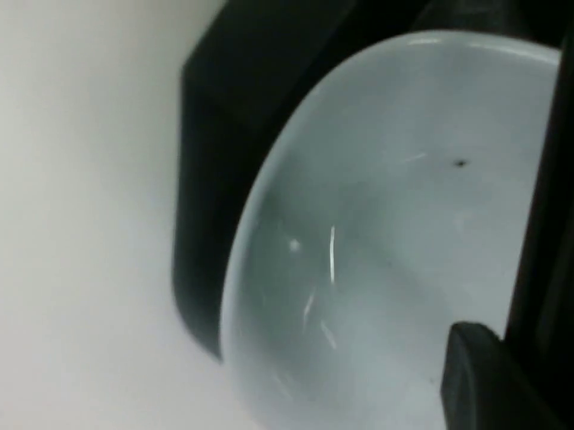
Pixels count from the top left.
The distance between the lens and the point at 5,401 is twenty centimetres.
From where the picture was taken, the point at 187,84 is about sixteen centimetres away.
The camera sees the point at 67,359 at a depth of nineteen centimetres.
